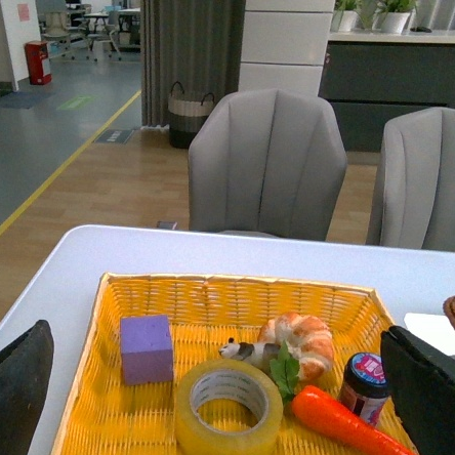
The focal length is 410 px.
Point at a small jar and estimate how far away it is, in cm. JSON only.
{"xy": [364, 391], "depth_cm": 40.9}
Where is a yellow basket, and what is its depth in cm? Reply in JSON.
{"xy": [116, 443], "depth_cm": 43.0}
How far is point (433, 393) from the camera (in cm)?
8.1
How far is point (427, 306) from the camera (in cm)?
65.0
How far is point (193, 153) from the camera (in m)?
1.084
